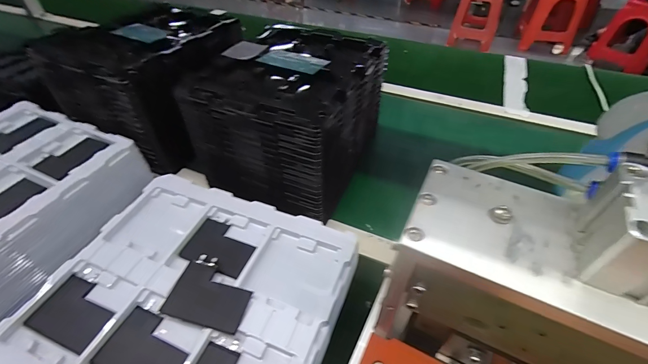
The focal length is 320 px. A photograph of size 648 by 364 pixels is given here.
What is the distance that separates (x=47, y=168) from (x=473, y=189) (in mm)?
576

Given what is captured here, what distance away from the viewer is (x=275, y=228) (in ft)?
1.35

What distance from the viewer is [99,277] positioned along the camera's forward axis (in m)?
0.38

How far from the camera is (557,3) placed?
216.8 centimetres

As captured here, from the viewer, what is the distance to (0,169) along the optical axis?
452 mm

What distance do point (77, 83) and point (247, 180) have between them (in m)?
0.29

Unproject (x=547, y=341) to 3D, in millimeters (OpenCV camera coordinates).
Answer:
(127, 91, 179)

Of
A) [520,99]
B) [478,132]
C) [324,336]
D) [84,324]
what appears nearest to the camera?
[324,336]

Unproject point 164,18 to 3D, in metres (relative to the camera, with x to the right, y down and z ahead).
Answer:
(-0.304, -0.312, 0.601)

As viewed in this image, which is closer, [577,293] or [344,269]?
[577,293]

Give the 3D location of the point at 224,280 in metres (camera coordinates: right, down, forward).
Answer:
(-0.115, 0.115, 0.365)

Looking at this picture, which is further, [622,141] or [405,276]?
[622,141]

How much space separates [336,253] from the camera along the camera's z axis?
0.39m

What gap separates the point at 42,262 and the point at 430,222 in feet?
1.62

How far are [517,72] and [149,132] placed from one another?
33.60 inches

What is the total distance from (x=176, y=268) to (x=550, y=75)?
3.205 ft

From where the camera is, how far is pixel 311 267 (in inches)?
14.80

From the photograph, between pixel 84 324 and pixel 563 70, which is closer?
pixel 84 324

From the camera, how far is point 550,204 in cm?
19.3

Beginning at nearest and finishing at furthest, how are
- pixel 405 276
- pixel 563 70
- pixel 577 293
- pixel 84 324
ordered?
pixel 577 293 < pixel 405 276 < pixel 84 324 < pixel 563 70

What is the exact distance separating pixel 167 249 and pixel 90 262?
0.10m

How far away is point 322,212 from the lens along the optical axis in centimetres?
46.0

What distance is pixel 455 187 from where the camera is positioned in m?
0.21
